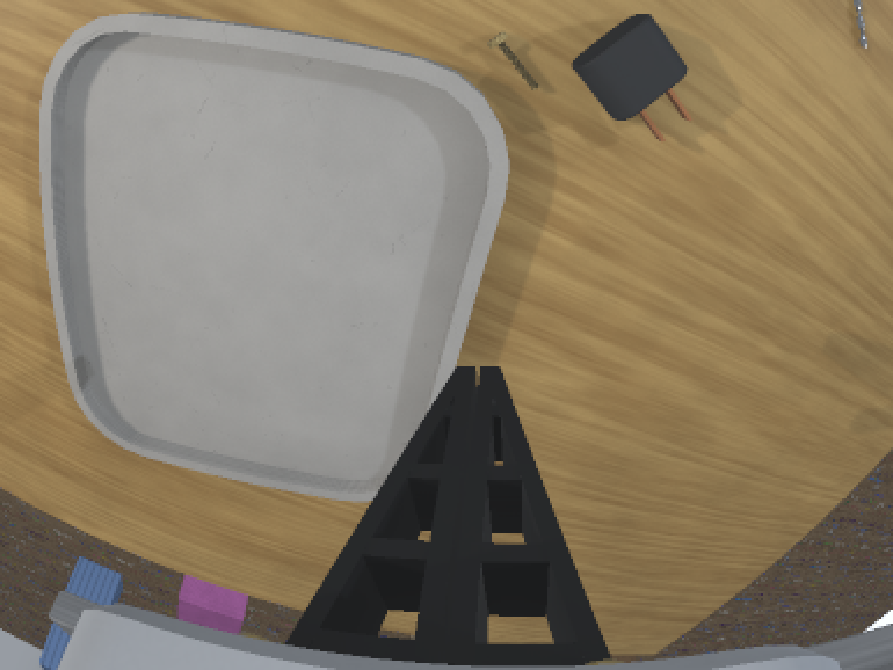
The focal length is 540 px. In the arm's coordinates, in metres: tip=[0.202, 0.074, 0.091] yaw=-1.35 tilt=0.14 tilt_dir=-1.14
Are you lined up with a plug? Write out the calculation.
Plug: pixel (632, 70)
Going straight down, the gripper lands at: (463, 212)
Offset right in the image ≈ 0.056 m
Offset up in the image ≈ 0.054 m
Image right, in the arm's axes = (cos(yaw), sin(yaw)) = (cos(-1.35), sin(-1.35)) = (0.219, -0.976)
Image up, in the arm's axes = (-sin(yaw), cos(yaw)) = (0.976, 0.219)
Move = offset right × image right + offset up × image up = 0.056 × (0.219, -0.976) + 0.054 × (0.976, 0.219) = (0.065, -0.043) m
Target = tip + move = (0.202, 0.074) + (0.065, -0.043) = (0.267, 0.031) m
Distance to move = √(0.065² + (-0.043)²) = 0.078 m
Lined up (within 0.02 m)? 0.078 ≥ 0.02, so no
